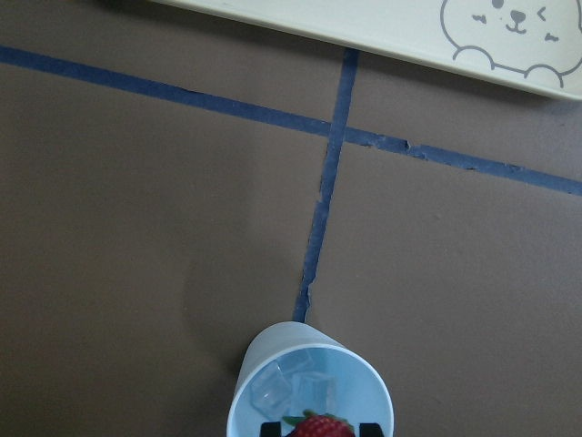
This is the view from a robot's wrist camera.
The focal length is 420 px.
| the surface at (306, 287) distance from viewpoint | 11 inches |
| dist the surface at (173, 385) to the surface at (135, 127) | 6 inches |
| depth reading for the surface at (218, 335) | 11 inches |
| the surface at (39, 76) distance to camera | 10 inches |
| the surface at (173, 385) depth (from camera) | 10 inches |
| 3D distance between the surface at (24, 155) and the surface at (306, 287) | 7 inches |
